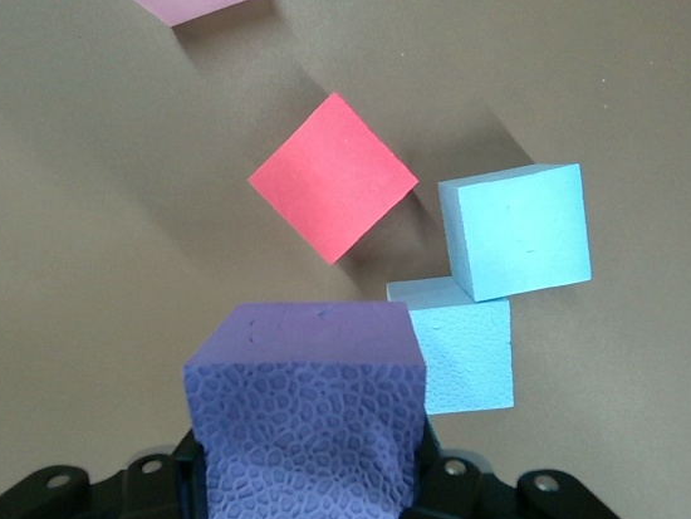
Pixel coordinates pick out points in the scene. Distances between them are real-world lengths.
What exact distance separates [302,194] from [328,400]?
137 mm

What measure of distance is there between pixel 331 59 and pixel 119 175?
148 millimetres

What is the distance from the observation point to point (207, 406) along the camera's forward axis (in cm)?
12.5

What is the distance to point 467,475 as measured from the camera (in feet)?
0.37

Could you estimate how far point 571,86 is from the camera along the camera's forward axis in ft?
0.94

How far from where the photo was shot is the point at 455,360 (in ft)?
0.84

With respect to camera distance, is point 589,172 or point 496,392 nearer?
point 496,392

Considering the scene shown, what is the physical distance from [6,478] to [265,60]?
1.106 ft

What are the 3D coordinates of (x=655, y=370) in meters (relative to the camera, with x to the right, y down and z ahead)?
(0.204, 0.073, 0.318)

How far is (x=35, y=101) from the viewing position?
11.59 inches

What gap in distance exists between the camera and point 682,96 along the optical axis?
0.936 ft

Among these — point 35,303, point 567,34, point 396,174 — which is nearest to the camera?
point 396,174

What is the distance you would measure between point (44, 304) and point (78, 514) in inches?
10.12

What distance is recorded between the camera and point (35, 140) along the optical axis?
0.979 feet

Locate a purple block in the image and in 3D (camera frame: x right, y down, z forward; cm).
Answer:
[307, 402], at (-1.0, 3.7, 12.5)

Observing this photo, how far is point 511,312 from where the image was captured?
1.031 feet

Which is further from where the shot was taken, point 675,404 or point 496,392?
point 675,404

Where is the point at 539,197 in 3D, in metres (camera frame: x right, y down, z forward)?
(0.096, -0.030, 0.240)

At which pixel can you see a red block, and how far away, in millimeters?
(333, 175), 240 millimeters
